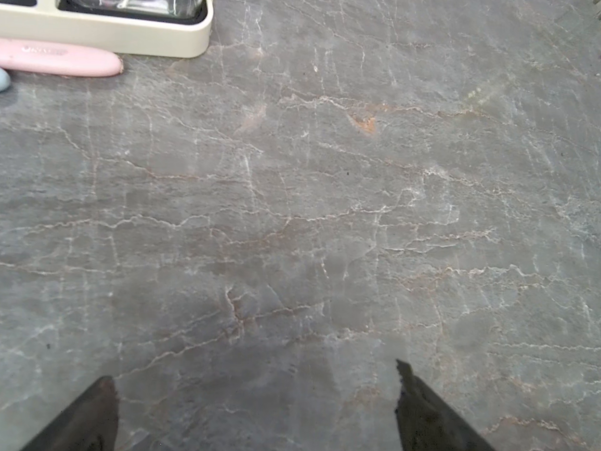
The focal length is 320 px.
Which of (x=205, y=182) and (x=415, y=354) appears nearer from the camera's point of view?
(x=205, y=182)

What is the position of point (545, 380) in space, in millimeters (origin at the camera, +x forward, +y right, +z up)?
(217, 142, -85)

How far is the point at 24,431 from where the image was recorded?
0.340 ft

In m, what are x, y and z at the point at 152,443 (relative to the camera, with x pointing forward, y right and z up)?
(0.120, -0.057, -0.078)

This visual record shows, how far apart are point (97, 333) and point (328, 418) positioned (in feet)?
0.35

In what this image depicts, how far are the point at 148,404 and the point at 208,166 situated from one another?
103mm

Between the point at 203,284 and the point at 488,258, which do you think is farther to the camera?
the point at 488,258

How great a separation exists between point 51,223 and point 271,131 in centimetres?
11.9

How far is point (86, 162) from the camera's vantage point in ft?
0.45

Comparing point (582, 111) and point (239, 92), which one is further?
point (582, 111)

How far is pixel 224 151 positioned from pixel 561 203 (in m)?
0.27

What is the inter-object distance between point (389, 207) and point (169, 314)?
0.14 m

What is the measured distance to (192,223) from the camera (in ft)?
0.49

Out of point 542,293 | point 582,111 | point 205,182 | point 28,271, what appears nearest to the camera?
point 28,271

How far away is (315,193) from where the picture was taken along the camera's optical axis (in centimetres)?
18.6

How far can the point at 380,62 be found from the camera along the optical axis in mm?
244

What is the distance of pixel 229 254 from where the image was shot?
154 millimetres

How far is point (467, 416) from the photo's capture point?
18.6cm

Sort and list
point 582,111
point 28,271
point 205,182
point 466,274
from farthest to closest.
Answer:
point 582,111, point 466,274, point 205,182, point 28,271

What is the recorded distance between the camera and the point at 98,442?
79 millimetres

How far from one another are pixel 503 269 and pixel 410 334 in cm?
9.0

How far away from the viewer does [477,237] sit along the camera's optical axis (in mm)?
231

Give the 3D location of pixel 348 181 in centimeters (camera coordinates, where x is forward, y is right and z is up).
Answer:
(19.9, 2.7, 2.5)
